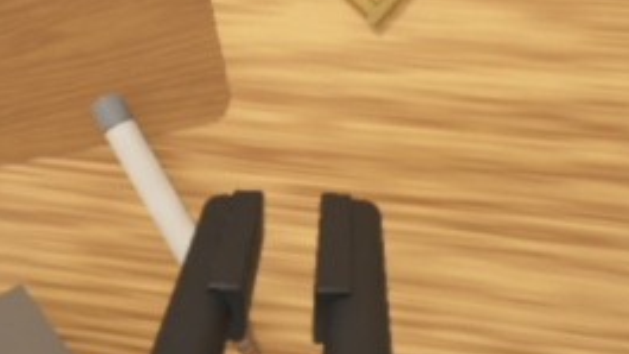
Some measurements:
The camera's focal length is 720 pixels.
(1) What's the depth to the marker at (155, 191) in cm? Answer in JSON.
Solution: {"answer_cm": 26.1}
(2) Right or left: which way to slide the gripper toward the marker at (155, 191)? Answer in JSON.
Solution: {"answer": "left"}
